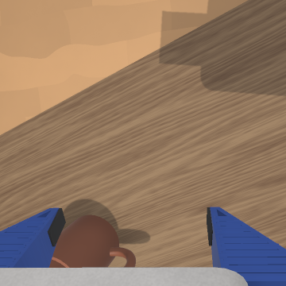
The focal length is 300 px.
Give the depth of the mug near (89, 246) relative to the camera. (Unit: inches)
around 12.6 inches
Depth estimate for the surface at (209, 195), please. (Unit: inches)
around 12.7 inches
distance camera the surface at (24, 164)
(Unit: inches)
around 15.4 inches
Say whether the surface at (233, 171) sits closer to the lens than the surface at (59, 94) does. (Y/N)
Y
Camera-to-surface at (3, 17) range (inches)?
around 14.2 inches
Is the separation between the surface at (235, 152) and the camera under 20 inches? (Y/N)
Y
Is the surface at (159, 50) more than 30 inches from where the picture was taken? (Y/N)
N
